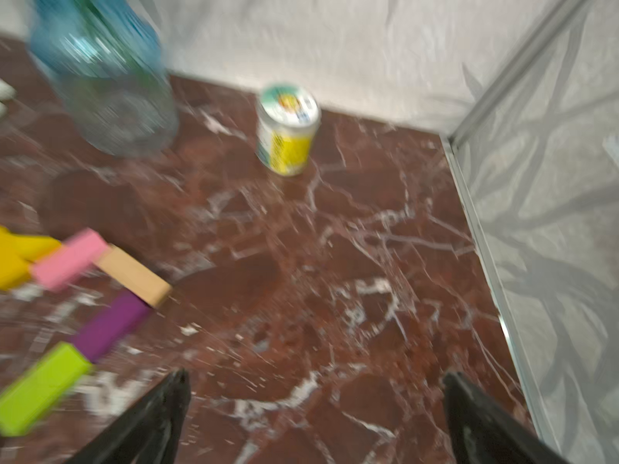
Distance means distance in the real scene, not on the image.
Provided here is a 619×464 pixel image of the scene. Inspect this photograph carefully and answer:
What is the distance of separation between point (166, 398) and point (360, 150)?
460 mm

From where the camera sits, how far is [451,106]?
1.801 ft

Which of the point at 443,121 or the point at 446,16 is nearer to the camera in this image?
the point at 446,16

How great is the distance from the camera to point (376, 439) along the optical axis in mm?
270

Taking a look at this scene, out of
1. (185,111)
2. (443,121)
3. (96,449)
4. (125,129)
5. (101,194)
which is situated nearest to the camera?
(96,449)

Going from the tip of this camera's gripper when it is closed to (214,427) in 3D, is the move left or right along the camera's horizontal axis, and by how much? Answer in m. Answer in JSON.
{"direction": "left", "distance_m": 0.092}

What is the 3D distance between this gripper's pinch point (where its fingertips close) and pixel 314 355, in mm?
215

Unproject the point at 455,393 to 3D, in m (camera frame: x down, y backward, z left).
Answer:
(0.050, -0.085, -0.048)

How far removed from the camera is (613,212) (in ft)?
1.088

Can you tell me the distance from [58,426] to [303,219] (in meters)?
0.307

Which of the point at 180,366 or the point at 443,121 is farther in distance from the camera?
the point at 443,121

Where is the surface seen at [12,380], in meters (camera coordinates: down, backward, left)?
(0.121, -0.233, 0.259)

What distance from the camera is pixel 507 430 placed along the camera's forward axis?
6.4 centimetres

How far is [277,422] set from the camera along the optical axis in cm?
25.8

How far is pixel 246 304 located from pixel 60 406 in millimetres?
174

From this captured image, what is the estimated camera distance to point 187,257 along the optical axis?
31.6 cm

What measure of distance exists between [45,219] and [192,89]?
0.281 m

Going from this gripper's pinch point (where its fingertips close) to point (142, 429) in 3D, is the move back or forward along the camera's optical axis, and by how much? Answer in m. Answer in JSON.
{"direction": "back", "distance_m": 0.023}

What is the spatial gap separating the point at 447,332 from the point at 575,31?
0.480m

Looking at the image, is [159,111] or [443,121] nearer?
[159,111]

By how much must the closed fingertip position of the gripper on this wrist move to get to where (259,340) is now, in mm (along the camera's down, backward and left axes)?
(61, -195, 58)

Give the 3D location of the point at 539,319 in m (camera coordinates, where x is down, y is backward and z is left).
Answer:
(0.127, -0.397, -0.360)

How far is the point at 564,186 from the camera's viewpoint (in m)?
0.389

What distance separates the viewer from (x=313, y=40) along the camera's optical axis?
0.454 m

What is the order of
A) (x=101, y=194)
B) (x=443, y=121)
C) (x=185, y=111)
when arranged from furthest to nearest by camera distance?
(x=443, y=121) > (x=185, y=111) > (x=101, y=194)

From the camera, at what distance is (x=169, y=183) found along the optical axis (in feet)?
1.172

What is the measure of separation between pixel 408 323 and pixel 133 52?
1.477ft
